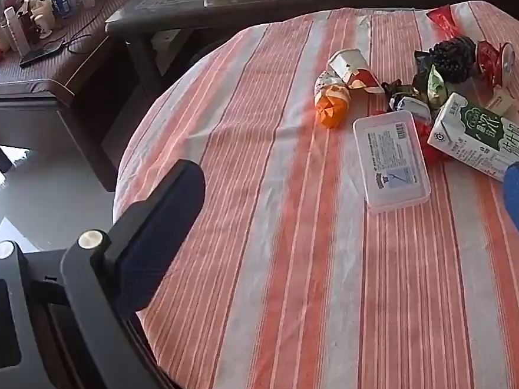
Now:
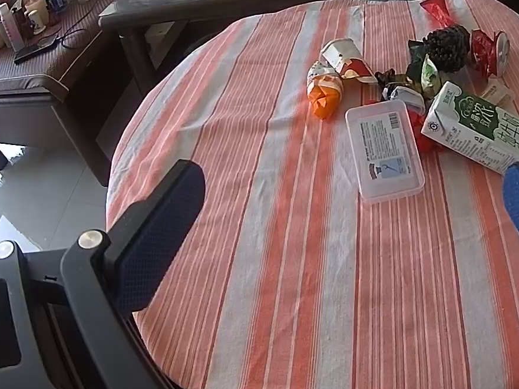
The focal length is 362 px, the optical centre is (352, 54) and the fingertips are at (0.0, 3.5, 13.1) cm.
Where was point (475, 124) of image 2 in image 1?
[480, 135]
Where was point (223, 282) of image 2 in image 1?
[230, 288]
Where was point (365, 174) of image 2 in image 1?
[372, 184]
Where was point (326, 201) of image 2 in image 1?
[333, 210]
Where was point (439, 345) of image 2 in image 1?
[444, 352]
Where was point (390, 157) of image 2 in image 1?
[397, 166]
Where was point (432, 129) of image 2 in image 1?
[439, 139]
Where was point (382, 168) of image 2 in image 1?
[389, 178]
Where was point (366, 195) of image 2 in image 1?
[372, 204]
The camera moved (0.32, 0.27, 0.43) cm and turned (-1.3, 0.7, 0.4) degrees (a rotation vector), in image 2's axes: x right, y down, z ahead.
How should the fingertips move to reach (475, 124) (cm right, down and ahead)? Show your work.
Match in image 1: (480, 135)
Lens distortion: small
Without the rotation = (480, 135) rotated by (1.3, -0.7, -0.4) degrees = (475, 125)
Parallax in y = 125 - 124 = 1 px, too small to triangulate
Estimated depth ≈ 31.3 cm
Right of the camera ≈ 11.2 cm
Down from the camera ≈ 6.4 cm
Offset = (right, down, depth) - fingertips = (11.2, 6.4, 31.3) - (0.0, 3.5, 13.1) = (11.2, 2.9, 18.2) cm
Would closing now pinch that exact spot? no
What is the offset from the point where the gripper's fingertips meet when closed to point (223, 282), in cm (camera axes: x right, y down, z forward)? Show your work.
Match in image 1: (230, 288)
Lens distortion: too large to triangulate
Estimated depth ≈ 24.7 cm
Right of the camera ≈ -10.8 cm
Down from the camera ≈ 19.2 cm
Offset = (right, down, depth) - fingertips = (-10.8, 19.2, 24.7) - (0.0, 3.5, 13.1) = (-10.8, 15.7, 11.6) cm
Would closing now pinch that exact spot? no
